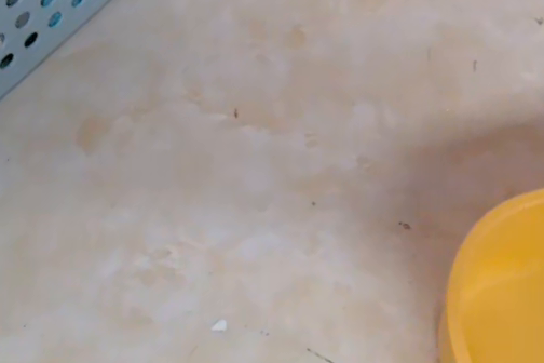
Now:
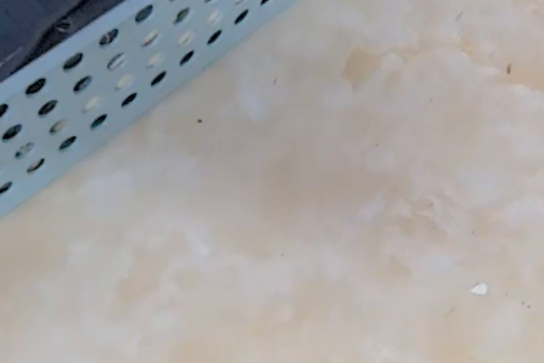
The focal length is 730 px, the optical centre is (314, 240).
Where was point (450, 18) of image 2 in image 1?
[176, 73]
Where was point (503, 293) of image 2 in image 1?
[241, 325]
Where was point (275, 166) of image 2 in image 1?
[14, 241]
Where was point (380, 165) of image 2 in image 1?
[116, 224]
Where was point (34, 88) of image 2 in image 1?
out of view
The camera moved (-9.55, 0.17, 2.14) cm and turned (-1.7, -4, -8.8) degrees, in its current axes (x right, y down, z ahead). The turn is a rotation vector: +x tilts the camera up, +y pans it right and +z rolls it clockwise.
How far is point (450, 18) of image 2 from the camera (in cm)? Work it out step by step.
Match in image 1: (176, 73)
Lens distortion: small, but non-square pixels can throw off triangulation
Estimated depth: about 34.8 cm
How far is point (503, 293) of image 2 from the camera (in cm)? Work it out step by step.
Match in image 1: (241, 325)
Lens distortion: small
Corrected for the turn = (241, 325) rotated by (1.7, 4, 8.8) degrees = (282, 295)
Shift in x = 282 - 503 = -221 px
Pixels from centre = 282 - 314 = -32 px
Depth = (focal length * move right - pixels from centre * move ahead) / shift = (730 * (-9.55) - (-32) * 2.14) / (-221) = (-6971.5 - (-68.48)) / (-221) = -6903.02 / (-221) = 31.2 cm
